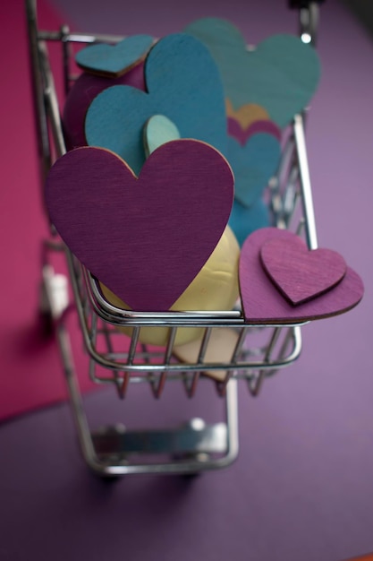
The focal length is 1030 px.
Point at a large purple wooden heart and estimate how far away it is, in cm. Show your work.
Location: (142, 217)
Edges: (51, 215), (228, 217)
Apparent size = √((228 - 51)² + (217 - 215)²) = 177 px
Physical size ≈ 5.5 cm
Depth = focal length × physical size / apparent size = 1030 × 5.5 / 177 = 32.0 cm
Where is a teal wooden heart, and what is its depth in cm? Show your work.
Location: (164, 96)
Edges: (87, 141), (217, 71)
Apparent size = √((217 - 87)² + (141 - 71)²) = 148 px
Physical size ≈ 5.3 cm
Depth = focal length × physical size / apparent size = 1030 × 5.3 / 148 = 36.9 cm
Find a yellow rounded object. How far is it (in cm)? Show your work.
Location: (197, 292)
Edges: (129, 335), (238, 260)
Apparent size = √((238 - 129)² + (335 - 260)²) = 132 px
Physical size ≈ 4.5 cm
Depth = focal length × physical size / apparent size = 1030 × 4.5 / 132 = 35.1 cm
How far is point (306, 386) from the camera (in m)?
0.514
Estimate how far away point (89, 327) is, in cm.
37.0
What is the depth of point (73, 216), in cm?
32.1
